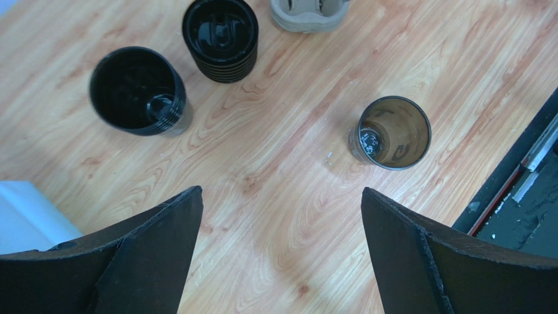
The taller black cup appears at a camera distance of 34.1 cm.
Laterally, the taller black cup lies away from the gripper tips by 17.5 cm left.
